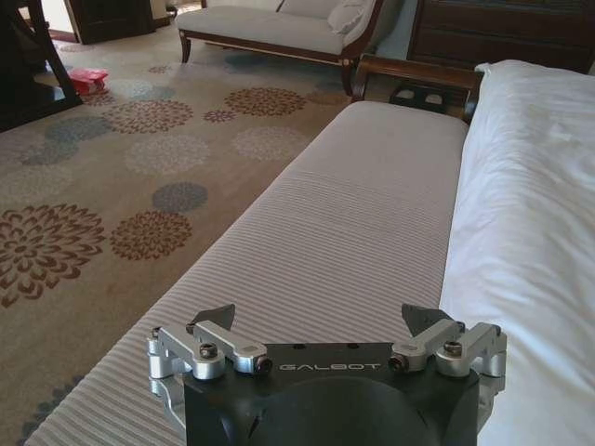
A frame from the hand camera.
quick check: the striped bench located at (353,215) or the point at (99,48) closer to cam? Format: JSON
Answer:
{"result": "striped bench located at (353,215)"}
quick check: the point at (194,133) or the point at (575,331) closer to cam? Format: JSON
Answer:
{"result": "point at (575,331)"}
quick check: the point at (102,31) or the point at (428,53) closer to cam? Format: JSON
Answer:
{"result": "point at (428,53)"}
quick check: the point at (399,267) or the point at (154,219) closer to cam? Format: JSON
Answer:
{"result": "point at (399,267)"}
How far apart are the point at (102,31) and the striped bench located at (353,215) in real space, point to point? In m, please. Format: JSON
Answer:
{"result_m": 4.06}
